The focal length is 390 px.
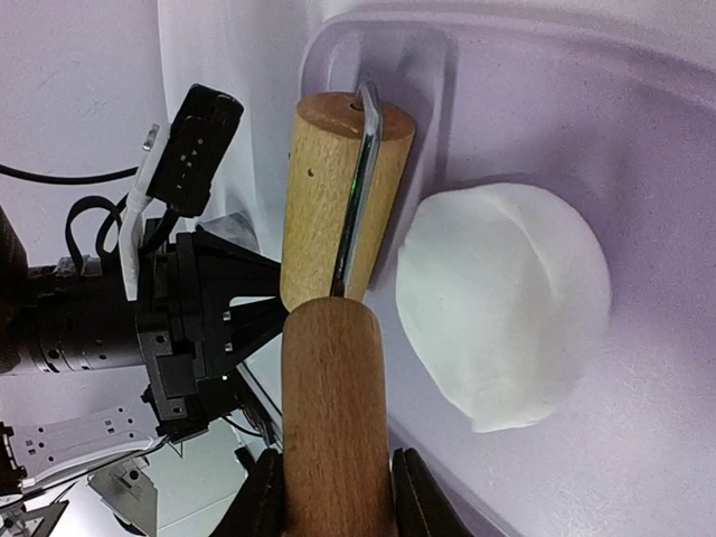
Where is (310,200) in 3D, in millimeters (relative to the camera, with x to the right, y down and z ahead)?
(-13, -23, 128)

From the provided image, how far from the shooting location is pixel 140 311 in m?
0.15

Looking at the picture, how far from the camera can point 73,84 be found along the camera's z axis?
0.39 meters

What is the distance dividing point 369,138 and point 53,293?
0.521ft

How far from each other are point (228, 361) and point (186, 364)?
0.089 feet

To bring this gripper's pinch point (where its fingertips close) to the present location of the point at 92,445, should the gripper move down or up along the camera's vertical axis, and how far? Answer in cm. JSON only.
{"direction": "down", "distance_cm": 15.9}

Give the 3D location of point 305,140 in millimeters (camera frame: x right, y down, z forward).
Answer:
(-14, -41, 117)

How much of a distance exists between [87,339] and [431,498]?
0.16 meters

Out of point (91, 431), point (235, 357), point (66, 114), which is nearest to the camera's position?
point (235, 357)

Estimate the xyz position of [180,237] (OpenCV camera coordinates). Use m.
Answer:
(-0.093, -0.017, 0.198)

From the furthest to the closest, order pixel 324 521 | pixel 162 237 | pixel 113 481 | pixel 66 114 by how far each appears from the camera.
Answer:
pixel 113 481
pixel 66 114
pixel 162 237
pixel 324 521

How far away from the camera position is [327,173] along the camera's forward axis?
119 millimetres

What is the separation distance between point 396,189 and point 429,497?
0.10m

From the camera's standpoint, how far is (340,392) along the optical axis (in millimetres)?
81

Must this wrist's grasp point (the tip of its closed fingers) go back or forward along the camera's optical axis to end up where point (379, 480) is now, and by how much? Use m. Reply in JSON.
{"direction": "back", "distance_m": 0.021}

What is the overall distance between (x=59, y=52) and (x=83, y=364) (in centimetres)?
46.7

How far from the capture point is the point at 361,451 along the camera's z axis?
75mm

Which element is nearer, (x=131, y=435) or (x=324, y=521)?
(x=324, y=521)

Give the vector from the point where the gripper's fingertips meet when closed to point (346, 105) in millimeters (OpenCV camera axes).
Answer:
(-4, -106, 27)

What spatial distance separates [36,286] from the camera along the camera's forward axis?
0.14m

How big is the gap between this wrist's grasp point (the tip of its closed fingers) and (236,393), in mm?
460

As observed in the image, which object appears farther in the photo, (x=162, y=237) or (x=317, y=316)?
(x=162, y=237)

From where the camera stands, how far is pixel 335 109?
0.12 m

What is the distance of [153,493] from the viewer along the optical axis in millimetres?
826

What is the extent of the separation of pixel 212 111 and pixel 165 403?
0.14 meters

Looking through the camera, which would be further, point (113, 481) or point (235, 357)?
point (113, 481)

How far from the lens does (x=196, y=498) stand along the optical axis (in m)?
1.44
